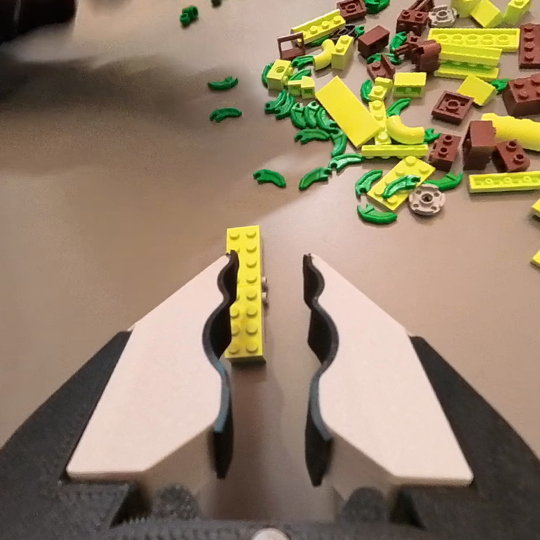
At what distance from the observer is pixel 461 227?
0.176 m

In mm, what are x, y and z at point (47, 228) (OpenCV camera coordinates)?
(-127, -23, 221)

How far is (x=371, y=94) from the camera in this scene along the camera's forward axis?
8.47 inches

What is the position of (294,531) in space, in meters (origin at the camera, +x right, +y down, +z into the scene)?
(0.003, 0.036, 0.050)

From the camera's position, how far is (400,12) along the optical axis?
0.787 ft

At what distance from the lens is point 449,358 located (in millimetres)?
150

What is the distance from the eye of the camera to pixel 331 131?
8.42 inches

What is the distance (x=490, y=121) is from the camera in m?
0.181

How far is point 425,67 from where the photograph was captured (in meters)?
0.216

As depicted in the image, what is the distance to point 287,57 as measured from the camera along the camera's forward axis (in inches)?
9.72

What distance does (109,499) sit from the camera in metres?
0.058

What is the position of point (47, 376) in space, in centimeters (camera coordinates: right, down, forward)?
(-10.5, 5.1, 17.8)
